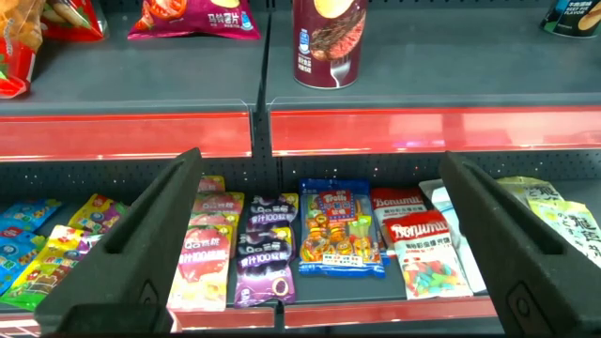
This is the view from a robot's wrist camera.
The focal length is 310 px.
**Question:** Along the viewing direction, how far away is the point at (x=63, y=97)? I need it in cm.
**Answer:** 27.0 centimetres

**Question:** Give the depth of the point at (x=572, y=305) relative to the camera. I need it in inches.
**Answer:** 2.6 inches

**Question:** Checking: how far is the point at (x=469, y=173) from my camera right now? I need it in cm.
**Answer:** 10.9 centimetres

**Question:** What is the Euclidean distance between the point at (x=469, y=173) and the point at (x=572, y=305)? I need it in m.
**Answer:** 0.053 metres

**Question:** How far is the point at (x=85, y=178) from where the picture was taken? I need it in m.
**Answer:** 0.676 metres

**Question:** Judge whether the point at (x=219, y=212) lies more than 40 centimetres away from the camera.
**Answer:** yes

